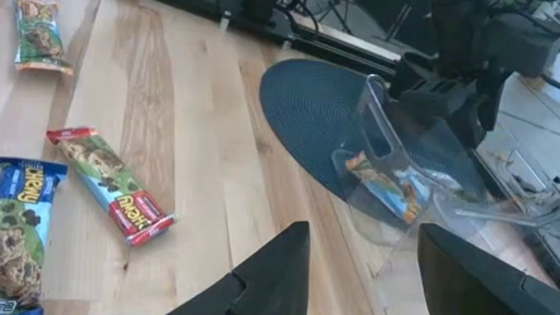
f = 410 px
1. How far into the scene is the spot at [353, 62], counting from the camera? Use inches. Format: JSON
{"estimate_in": 29.6}
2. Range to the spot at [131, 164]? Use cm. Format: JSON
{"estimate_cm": 36.6}
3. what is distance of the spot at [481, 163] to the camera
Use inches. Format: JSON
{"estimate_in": 25.7}
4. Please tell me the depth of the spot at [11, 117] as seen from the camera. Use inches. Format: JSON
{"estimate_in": 13.9}
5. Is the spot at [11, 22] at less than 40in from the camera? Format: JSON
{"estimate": true}
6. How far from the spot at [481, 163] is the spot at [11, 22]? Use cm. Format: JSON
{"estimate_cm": 65.6}
